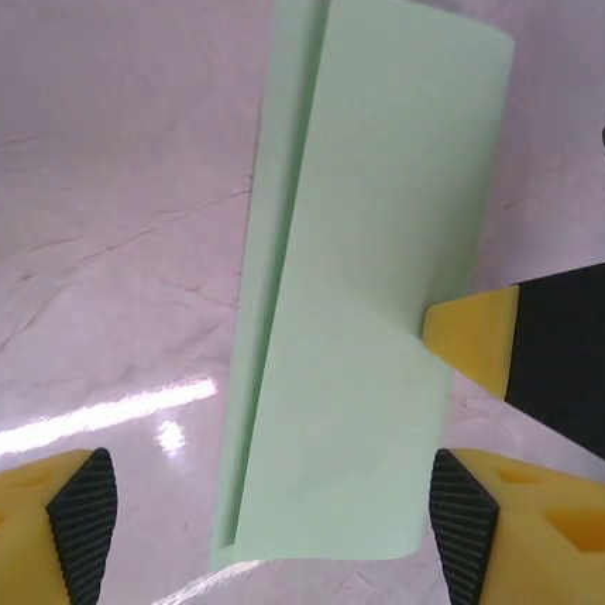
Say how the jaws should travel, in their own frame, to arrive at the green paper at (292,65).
right: 0.3 inches, up: 2.1 inches, forward: 4.7 inches
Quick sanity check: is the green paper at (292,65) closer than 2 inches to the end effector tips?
no
